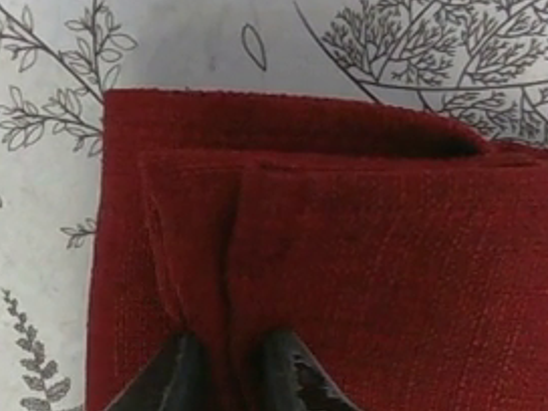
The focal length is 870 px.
what depth is the spot at pixel (1, 109) at
around 16.6 cm
Along the viewing direction, how far away is the spot at pixel (508, 61)?
around 16.4 cm
The spot at pixel (285, 166) vs the spot at pixel (9, 168): is the first one farther from the camera? Return a boolean.
false
Compare the spot at pixel (234, 25) with the spot at pixel (176, 222): which one is closer to the camera?
the spot at pixel (176, 222)
Depth of the spot at pixel (512, 119) from the viewer?
around 16.5 cm
Give the 3D distance separating the spot at pixel (508, 61) and the spot at pixel (285, 166).
around 5.2 cm
Report the point-to-point distance between the spot at pixel (9, 168) and the spot at pixel (234, 25).
around 5.1 cm
